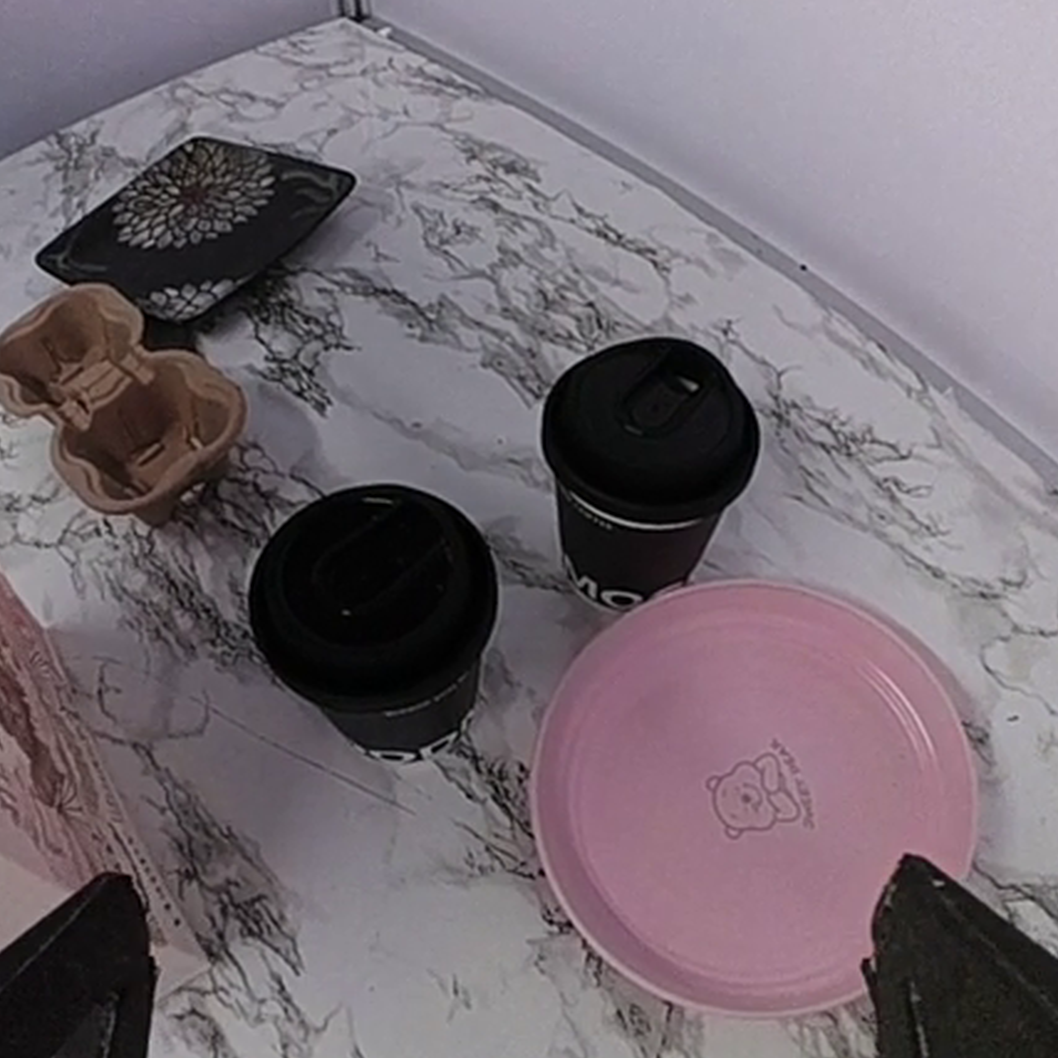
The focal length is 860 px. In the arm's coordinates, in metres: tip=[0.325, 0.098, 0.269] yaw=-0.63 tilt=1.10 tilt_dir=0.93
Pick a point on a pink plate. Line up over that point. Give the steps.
Pink plate: pixel (749, 751)
Spot straight below the gripper: (503, 1020)
Offset right in the image ≈ 0.112 m
Offset up in the image ≈ 0.113 m
Image right, in the arm's axes = (cos(yaw), sin(yaw)) = (cos(-0.63), sin(-0.63)) = (0.808, -0.589)
Image up, in the arm's axes = (-sin(yaw), cos(yaw)) = (0.589, 0.808)
Move = offset right × image right + offset up × image up = 0.112 × (0.808, -0.589) + 0.113 × (0.589, 0.808) = (0.157, 0.025) m
Target = tip + move = (0.325, 0.098) + (0.157, 0.025) = (0.482, 0.123) m
Distance to move = √(0.157² + 0.025²) = 0.159 m
Lined up to begin with (within 0.02 m)? 0.159 ≥ 0.02, so no
